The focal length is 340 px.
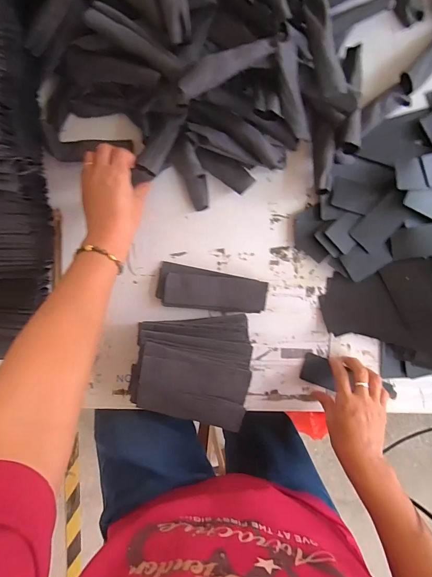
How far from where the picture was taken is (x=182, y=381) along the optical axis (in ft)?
1.496

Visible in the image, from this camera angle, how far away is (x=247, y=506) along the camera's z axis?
372 mm

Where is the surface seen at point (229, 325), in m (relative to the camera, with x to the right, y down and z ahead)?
(0.020, 0.053, 0.487)

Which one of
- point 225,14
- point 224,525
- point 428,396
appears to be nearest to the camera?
point 224,525

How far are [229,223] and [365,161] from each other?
0.696 feet

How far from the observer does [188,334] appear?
47.3cm

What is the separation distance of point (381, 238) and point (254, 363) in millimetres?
268

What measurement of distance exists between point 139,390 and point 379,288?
1.258ft

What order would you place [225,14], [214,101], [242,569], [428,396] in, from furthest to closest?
[428,396] → [214,101] → [225,14] → [242,569]

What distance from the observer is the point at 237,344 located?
47.0cm

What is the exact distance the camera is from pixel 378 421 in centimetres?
45.9

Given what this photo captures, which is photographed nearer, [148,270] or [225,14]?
[225,14]

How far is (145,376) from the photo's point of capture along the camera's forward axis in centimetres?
45.4

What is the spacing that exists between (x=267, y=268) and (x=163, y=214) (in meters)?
0.181

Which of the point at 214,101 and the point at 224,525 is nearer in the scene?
the point at 224,525

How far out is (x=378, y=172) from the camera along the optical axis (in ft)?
1.576

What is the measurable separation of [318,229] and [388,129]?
190mm

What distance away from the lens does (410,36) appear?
1.605 feet

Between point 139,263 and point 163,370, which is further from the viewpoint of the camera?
point 139,263

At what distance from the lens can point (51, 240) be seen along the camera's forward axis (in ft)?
1.680

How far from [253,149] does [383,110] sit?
0.664 ft

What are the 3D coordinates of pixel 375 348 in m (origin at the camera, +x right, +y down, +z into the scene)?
(0.255, 0.095, 0.536)

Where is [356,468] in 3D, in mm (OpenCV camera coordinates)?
(183, 234, 436)
